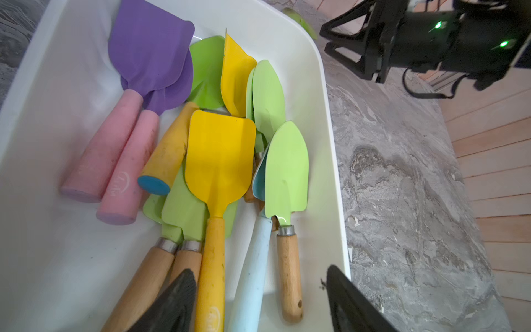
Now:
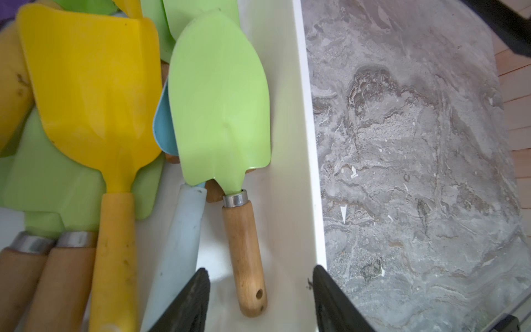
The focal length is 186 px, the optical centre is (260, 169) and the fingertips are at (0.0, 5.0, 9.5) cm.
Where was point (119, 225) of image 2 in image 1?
[220, 239]
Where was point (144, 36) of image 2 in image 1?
[245, 127]
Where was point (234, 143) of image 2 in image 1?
[287, 193]
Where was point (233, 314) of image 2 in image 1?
[274, 322]
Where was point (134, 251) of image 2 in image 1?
[224, 259]
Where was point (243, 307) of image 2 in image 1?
[287, 314]
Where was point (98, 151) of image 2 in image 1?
[207, 190]
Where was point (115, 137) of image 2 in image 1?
[217, 183]
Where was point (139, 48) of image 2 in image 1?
[240, 135]
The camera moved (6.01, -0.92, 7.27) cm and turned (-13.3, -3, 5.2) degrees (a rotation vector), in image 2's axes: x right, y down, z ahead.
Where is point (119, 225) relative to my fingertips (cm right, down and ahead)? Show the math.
Same point in image 1: (220, 239)
Lens distortion: small
Without the rotation = (220, 239) rotated by (13.3, 3, -5.2) degrees = (236, 195)
Disparity in x = 236 - 119 = 117 px
Pixels from centre = 236 - 260 = -24 px
Depth = (focal length × move right - pixels from centre × move ahead) / disparity = (186 × 6.01 - (-24) × 7.27) / 117 = (1117.86 - (-174.48)) / 117 = 1292.34 / 117 = 11.0 cm
Right of the camera ≈ -8.3 cm
Down from the camera ≈ 3.1 cm
From the fingertips = (right, down, depth) - fingertips = (-8.3, 3.1, 11.0) - (0.0, 5.0, 9.5) = (-8.3, -1.9, 1.5) cm
Is that point where the fingertips would close? no
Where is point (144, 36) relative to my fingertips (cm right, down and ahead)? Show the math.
Same point in image 1: (245, 127)
Lens distortion: small
Without the rotation = (245, 127) rotated by (13.3, 3, -5.2) degrees = (248, 80)
Disparity in x = 248 - 144 = 104 px
Pixels from centre = 248 - 260 = -12 px
Depth = (focal length × move right - pixels from centre × move ahead) / disparity = (186 × 6.01 - (-12) × 7.27) / 104 = (1117.86 - (-87.24)) / 104 = 1205.1 / 104 = 11.6 cm
Right of the camera ≈ -7.3 cm
Down from the camera ≈ -7.8 cm
From the fingertips = (right, down, depth) - fingertips = (-7.3, -7.8, 11.6) - (0.0, 5.0, 9.5) = (-7.3, -12.8, 2.1) cm
Is that point where the fingertips would close? no
